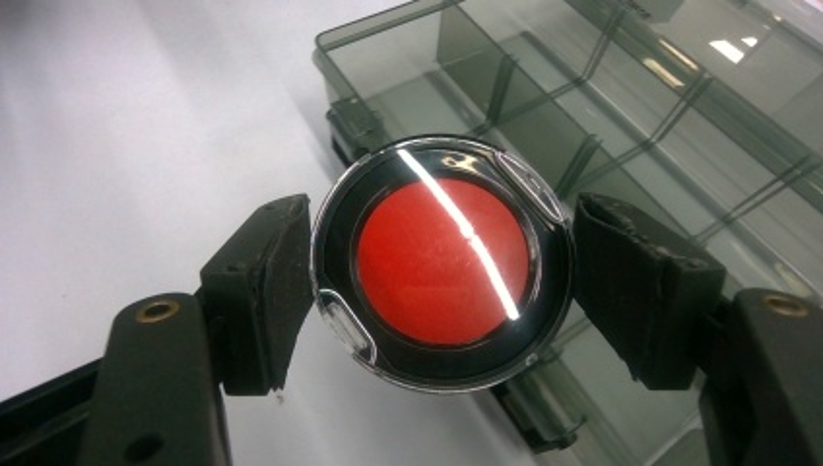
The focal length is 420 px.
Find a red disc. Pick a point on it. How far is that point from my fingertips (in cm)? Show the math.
Where the fingertips would meet: pixel (444, 257), depth ≈ 11.2 cm
Red disc: pixel (441, 247), depth ≈ 8.8 cm
Forward = object depth - fingertip depth = 8.8 - 11.2 = -2.4 cm
Right of the fingertips ≈ -0.2 cm
Down from the fingertips ≈ -0.3 cm
Total distance = √(forward² + right² + down²) = √((-2.4)² + (-0.2)² + (-0.3)²) = 2.4 cm
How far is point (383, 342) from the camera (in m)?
0.084
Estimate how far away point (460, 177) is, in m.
0.092
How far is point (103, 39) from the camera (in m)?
0.229
